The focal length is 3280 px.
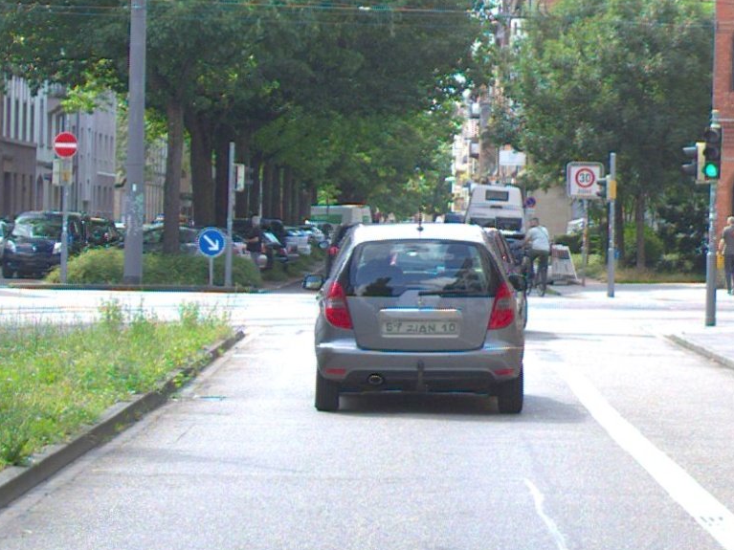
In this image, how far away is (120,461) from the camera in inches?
831

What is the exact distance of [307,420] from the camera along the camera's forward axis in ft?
84.9

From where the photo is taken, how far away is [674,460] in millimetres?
22031

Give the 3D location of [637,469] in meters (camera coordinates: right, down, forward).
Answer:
(1.75, 1.24, 21.13)

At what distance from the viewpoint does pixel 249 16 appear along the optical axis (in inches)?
2994

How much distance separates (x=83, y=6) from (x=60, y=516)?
60.9 meters

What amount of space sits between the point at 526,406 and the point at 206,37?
48182 mm

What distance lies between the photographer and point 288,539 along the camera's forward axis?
16164 mm

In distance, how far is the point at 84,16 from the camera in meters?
79.1

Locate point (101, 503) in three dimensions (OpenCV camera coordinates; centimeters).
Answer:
(-145, 124, 1795)

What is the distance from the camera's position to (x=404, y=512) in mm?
17653

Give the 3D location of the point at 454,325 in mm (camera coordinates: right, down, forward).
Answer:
(706, 413, 26697)

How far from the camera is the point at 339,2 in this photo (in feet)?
256

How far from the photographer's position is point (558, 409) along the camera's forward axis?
27.7 meters
